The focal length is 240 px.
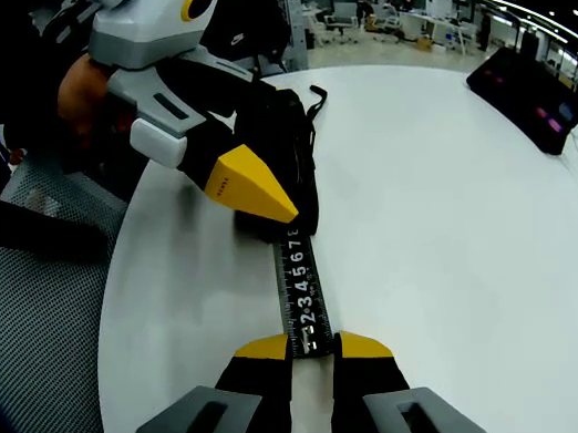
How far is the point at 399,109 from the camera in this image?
25.4cm

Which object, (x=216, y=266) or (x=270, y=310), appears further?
(x=216, y=266)

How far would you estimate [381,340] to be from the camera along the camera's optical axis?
117 millimetres

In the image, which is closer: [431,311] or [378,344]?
[378,344]

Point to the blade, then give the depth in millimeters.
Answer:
(298, 288), 122 millimeters

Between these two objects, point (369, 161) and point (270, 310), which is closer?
point (270, 310)

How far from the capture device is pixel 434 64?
2.06 meters

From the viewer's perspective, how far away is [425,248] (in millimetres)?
145

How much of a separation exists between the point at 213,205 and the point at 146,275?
0.301 ft

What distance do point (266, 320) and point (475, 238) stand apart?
0.546 ft

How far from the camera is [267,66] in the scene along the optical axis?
0.89 metres

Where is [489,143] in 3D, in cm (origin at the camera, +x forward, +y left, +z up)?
(19.7, -24.1, 9.2)

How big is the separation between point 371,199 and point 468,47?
499.8 centimetres

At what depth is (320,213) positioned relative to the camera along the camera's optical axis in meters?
0.18

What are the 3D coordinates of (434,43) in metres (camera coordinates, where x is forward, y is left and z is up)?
(2.440, -2.228, 2.813)

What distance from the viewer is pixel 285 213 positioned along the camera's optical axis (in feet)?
0.41

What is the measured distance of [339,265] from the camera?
15.3 centimetres

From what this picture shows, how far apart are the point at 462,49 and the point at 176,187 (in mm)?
4720
